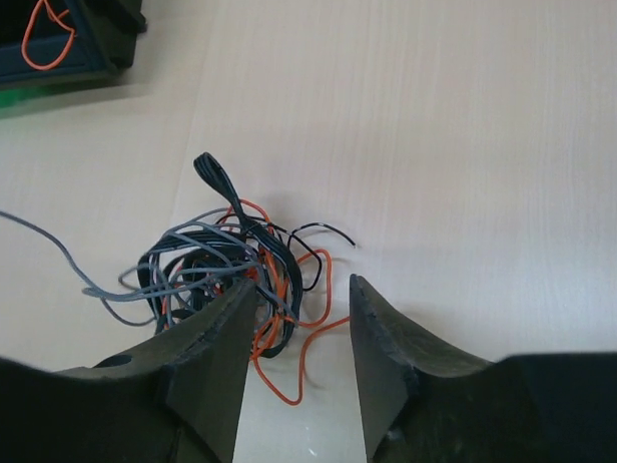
Input: From the camera, how far is the spot at (37, 266)?
Output: 28.2 centimetres
Input: Give me the range from the camera to the spot at (202, 48).
Output: 27.8 centimetres
Input: Tell me how far into the scene the spot at (493, 327) sits, measured from the camera.
Output: 18.0 centimetres
Input: please estimate depth for the spot at (326, 453)
Output: 19.1 centimetres
Input: Please estimate how far the spot at (493, 327) lies from the spot at (383, 226).
Output: 7.1 centimetres
Input: depth of the spot at (393, 239)
Output: 20.4 centimetres
